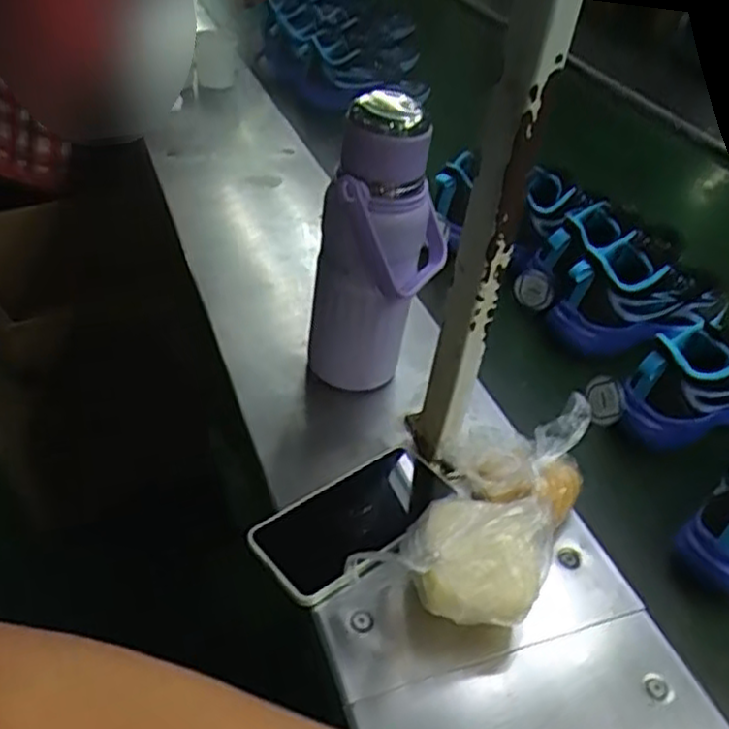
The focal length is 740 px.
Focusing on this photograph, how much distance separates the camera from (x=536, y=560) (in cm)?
50.8

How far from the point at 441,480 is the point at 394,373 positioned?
0.428 ft

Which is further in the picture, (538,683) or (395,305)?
(395,305)

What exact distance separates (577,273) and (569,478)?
280 mm

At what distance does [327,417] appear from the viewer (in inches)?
27.41

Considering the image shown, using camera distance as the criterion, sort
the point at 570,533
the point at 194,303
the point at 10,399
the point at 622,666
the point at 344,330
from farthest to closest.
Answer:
the point at 10,399 → the point at 194,303 → the point at 344,330 → the point at 570,533 → the point at 622,666

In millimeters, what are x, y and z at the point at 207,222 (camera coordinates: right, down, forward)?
(-197, -179, 927)

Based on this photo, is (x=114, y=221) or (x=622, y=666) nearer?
(x=622, y=666)

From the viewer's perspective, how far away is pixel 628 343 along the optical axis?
851 millimetres

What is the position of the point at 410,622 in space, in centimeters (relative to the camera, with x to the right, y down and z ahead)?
(3.3, 18.8, 53.6)

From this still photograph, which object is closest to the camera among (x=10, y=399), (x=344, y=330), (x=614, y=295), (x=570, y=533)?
(x=570, y=533)

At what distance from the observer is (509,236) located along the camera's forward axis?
510 millimetres

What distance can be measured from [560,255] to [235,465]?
0.80 m

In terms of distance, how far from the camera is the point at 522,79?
44.7 cm

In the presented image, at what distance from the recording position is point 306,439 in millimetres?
687

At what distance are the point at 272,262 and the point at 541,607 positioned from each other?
0.51m

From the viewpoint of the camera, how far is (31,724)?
238 mm

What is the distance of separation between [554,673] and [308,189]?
0.73m

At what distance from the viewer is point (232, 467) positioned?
1.41 metres

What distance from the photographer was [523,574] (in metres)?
0.49

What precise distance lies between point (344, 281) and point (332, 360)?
0.09 meters

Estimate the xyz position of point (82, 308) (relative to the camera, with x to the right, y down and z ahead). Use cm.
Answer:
(-43.7, -8.7, 114.5)

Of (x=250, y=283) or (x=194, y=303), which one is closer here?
(x=250, y=283)
